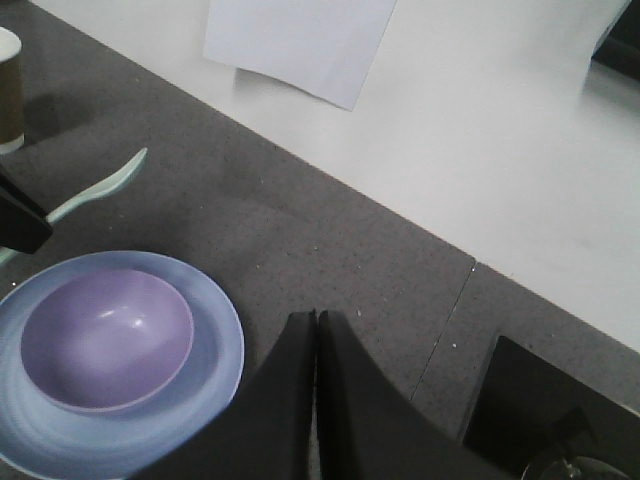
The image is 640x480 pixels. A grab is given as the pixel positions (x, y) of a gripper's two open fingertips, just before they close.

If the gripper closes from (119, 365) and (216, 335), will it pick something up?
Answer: Yes

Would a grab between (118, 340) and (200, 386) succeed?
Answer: Yes

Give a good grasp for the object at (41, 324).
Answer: [[113, 347], [183, 289]]

